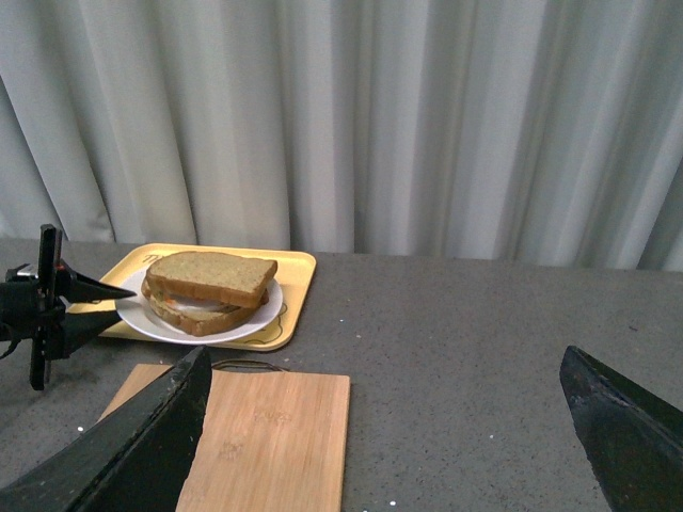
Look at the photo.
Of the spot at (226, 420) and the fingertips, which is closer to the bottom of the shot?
the spot at (226, 420)
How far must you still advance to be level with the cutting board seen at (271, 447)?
16.4 centimetres
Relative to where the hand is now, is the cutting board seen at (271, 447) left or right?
left
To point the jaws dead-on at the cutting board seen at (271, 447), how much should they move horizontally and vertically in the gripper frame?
left by 7.0 centimetres / down by 25.9 centimetres
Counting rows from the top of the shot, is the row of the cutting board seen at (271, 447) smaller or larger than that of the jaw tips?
larger
